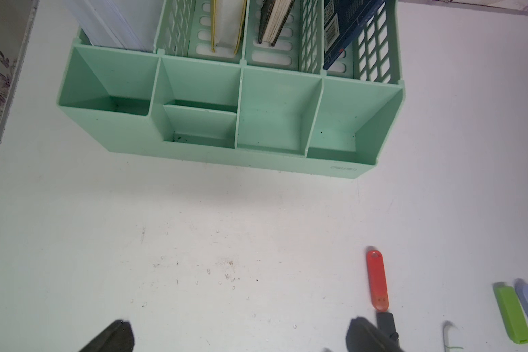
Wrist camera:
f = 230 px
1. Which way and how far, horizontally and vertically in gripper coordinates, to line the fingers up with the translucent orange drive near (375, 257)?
6.3 inches to the right / 3.7 inches down
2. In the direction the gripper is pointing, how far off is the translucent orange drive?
6.0 inches
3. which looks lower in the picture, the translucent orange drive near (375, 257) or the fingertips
the fingertips
